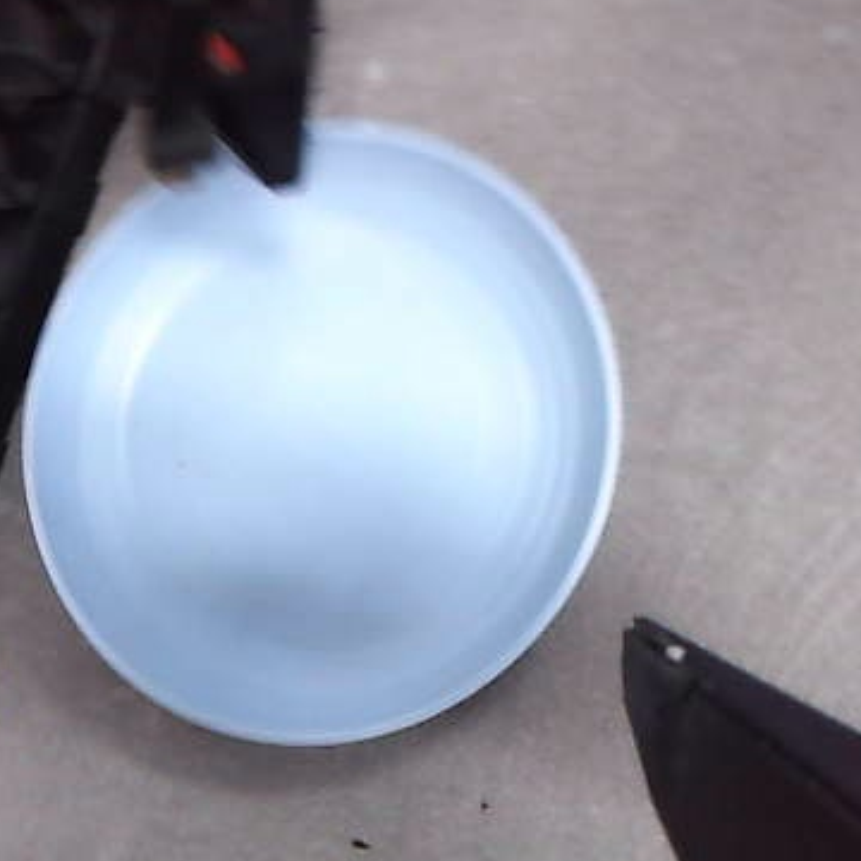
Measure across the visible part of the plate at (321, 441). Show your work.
Real span ≈ 21.0 cm
Edge pixels: (42, 549), (609, 331)
Span in the image = sqrt((609 - 42)^2 + (549 - 331)^2) = 607 px
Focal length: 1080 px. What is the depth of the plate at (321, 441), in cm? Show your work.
Distance = focal length * real span / span in the image = 1080 * 21.0 / 607 = 37.4 cm
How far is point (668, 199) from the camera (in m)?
0.34
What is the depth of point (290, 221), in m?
0.39
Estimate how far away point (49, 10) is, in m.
0.43
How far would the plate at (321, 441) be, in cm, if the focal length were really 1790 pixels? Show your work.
Distance = focal length * real span / span in the image = 1790 * 21.0 / 607 = 61.9 cm
